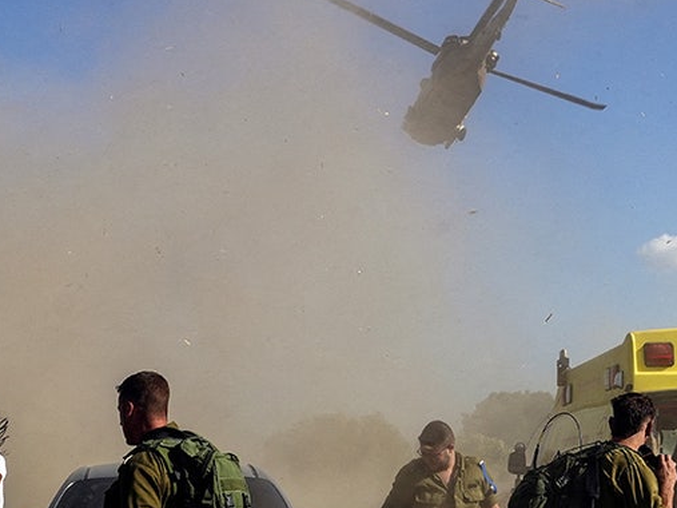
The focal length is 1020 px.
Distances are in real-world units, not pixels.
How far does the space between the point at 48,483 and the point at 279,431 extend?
966 centimetres

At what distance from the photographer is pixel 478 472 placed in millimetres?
6217

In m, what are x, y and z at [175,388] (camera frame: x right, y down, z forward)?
(-4.19, 3.53, 27.20)

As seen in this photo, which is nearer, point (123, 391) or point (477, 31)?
point (123, 391)

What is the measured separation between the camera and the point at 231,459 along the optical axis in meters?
4.30

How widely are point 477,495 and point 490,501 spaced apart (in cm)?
15

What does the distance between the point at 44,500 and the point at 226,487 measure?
16860 mm

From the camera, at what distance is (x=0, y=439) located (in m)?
6.22

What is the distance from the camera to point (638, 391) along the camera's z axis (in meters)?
6.91

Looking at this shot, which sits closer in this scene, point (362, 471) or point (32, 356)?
point (32, 356)

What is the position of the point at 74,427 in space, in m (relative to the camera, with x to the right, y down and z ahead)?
(-5.67, 3.78, 22.87)

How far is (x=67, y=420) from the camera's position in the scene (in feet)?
75.3

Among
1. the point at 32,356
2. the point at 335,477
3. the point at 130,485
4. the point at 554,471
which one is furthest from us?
the point at 335,477

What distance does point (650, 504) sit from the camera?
434 centimetres

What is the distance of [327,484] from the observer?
28.1 metres

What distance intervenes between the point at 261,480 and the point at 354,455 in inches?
982

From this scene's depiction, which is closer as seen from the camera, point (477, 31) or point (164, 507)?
point (164, 507)

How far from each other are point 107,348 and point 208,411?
142 inches

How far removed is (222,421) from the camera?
27896 millimetres

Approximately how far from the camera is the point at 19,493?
20069 millimetres

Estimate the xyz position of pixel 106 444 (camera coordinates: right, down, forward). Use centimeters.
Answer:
(-499, 416, 2282)

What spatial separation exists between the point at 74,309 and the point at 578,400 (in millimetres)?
18862

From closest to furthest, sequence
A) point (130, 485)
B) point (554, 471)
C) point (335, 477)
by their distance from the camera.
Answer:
point (130, 485) → point (554, 471) → point (335, 477)
